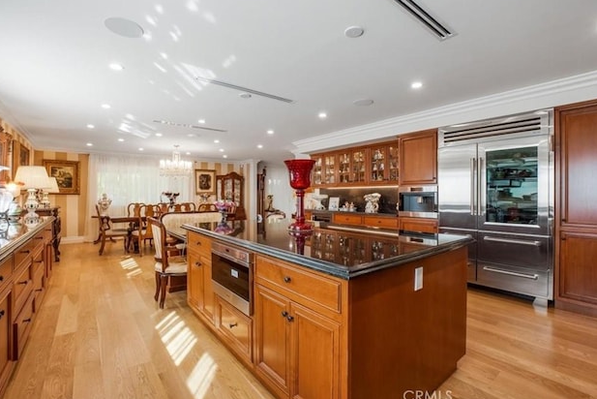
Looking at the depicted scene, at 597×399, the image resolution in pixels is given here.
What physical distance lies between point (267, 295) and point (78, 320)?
2279 millimetres

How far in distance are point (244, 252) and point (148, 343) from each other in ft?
4.17

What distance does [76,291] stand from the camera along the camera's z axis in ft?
11.7

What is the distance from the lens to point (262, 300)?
5.66ft

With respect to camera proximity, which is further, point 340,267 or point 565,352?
point 565,352

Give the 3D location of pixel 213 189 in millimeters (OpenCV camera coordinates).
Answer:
(-2789, -332, 9596)

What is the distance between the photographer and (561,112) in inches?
124

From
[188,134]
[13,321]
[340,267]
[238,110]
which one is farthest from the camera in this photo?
[188,134]

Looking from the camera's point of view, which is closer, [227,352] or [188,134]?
[227,352]

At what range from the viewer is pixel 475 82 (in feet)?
10.3

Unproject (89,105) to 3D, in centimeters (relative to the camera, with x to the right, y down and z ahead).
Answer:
(-278, -126, 390)

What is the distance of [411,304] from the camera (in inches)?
59.5

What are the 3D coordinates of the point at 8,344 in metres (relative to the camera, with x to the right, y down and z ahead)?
(-1.85, 0.92, 1.88)

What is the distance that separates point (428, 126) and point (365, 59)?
2038 mm

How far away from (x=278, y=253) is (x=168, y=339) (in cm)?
155

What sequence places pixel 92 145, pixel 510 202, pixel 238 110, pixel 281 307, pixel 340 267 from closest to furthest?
pixel 340 267, pixel 281 307, pixel 510 202, pixel 238 110, pixel 92 145

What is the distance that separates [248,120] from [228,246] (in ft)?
10.3

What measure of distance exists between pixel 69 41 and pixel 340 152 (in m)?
4.54

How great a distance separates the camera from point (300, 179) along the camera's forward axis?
2341 millimetres

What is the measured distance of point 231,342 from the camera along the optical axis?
2086mm

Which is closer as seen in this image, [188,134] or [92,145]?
[188,134]

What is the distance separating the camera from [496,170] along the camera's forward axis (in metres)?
3.57

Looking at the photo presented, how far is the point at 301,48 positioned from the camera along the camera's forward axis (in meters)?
2.45
